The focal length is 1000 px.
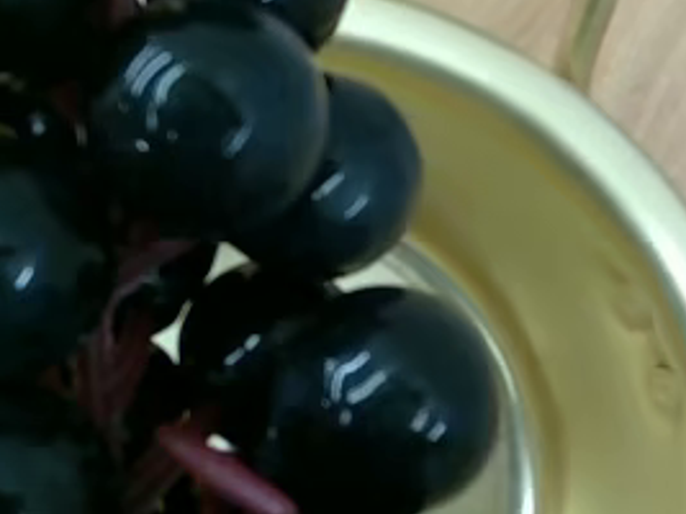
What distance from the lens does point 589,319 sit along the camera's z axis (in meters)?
0.181

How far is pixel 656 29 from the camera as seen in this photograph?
249 millimetres

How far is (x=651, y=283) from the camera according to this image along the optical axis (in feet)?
0.529

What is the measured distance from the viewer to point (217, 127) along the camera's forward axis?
0.258ft

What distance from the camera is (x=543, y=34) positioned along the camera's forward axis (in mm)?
246

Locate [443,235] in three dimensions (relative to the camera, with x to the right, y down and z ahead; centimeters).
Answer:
(2.0, -0.5, 20.9)

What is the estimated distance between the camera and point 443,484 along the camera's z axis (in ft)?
0.308

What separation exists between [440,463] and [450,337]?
11mm

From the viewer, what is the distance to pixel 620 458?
183 millimetres

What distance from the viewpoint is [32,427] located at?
0.272 ft

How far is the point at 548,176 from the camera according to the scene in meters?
0.167

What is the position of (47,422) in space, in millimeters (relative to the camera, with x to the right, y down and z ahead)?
(-25, 14, 84)

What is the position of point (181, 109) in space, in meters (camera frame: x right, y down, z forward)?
(-0.013, -0.012, 0.078)
